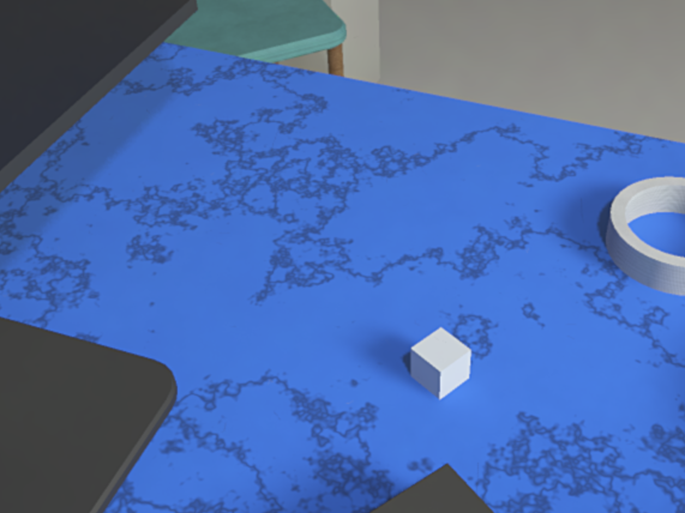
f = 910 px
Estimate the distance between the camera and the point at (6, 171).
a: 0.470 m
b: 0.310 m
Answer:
a
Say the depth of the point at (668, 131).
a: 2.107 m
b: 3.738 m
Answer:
a
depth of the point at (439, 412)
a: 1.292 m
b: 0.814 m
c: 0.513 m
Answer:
c
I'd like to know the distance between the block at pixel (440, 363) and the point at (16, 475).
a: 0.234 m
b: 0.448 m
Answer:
a
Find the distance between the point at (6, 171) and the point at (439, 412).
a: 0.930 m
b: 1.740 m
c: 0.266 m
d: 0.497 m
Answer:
c
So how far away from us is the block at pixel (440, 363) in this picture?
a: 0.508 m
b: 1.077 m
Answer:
a
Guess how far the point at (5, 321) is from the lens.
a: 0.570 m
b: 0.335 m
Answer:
a
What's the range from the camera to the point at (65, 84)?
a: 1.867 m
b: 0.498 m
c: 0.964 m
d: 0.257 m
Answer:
b
